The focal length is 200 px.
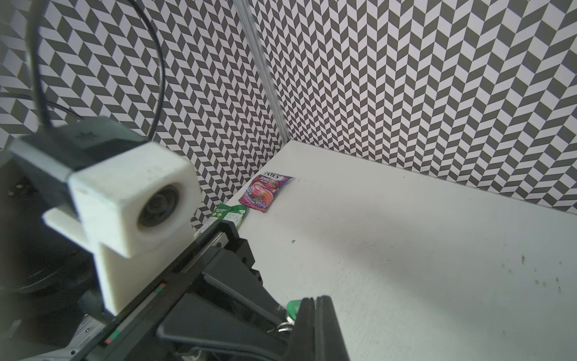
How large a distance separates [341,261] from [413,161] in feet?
1.125

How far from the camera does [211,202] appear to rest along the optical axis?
0.730 metres

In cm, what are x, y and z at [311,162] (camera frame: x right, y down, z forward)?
(2.5, -9.4, 75.0)

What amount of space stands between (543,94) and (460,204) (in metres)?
0.260

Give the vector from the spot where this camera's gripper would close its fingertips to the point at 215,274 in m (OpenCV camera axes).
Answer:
(-0.053, -0.004, 0.022)

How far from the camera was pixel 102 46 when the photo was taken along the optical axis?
423mm

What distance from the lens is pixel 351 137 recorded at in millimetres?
675

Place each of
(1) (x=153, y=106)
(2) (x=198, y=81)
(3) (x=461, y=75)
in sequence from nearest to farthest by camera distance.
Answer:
(3) (x=461, y=75)
(1) (x=153, y=106)
(2) (x=198, y=81)

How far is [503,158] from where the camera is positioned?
439 millimetres

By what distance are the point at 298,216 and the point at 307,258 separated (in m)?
0.129

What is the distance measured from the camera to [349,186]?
2.098ft

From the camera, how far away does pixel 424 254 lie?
45.8 cm

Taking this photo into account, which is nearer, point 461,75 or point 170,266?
point 170,266

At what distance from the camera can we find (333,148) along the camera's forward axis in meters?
0.762

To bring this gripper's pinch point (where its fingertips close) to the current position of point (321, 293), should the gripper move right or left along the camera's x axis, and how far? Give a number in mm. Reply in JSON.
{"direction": "right", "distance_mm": 36}

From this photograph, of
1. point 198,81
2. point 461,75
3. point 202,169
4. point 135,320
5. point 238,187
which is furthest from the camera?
point 238,187

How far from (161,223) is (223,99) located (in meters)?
0.684

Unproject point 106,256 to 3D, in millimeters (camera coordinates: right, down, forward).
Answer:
(-79, 25, 80)

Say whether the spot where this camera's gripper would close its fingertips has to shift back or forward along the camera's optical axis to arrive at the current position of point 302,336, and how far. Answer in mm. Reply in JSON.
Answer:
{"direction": "back", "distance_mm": 26}

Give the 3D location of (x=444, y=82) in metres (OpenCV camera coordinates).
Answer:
(0.292, -0.209, 0.421)

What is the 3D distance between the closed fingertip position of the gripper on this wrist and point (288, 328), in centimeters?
2.3

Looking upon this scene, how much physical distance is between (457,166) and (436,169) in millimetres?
49

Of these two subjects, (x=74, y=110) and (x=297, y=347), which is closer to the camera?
(x=297, y=347)

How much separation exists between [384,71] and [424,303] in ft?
1.585

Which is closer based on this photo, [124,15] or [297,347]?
[297,347]

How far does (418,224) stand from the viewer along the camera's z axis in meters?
0.508

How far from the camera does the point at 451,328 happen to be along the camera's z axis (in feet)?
1.198
